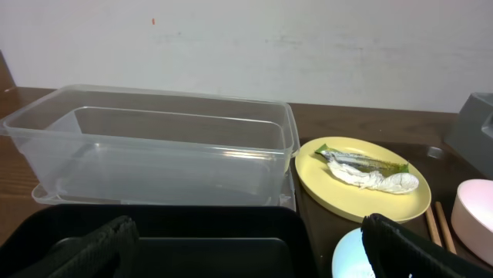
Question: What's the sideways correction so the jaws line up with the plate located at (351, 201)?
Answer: 138 mm right

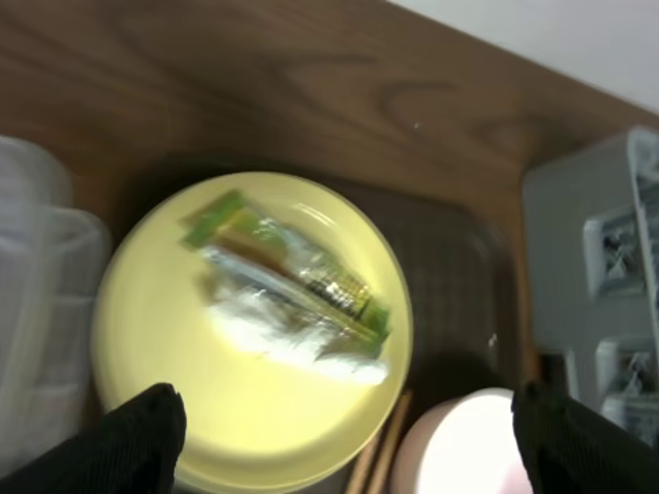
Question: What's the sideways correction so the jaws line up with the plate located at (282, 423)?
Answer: 38 mm left

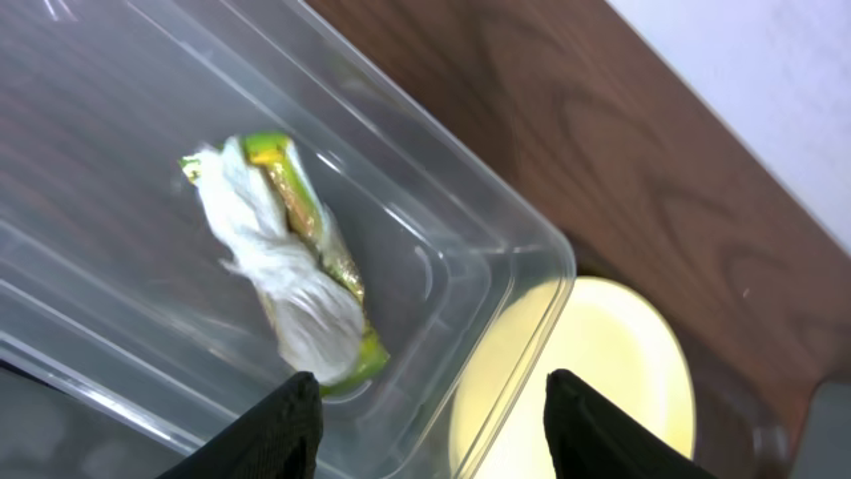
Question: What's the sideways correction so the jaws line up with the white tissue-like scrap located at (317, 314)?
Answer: 53 mm left

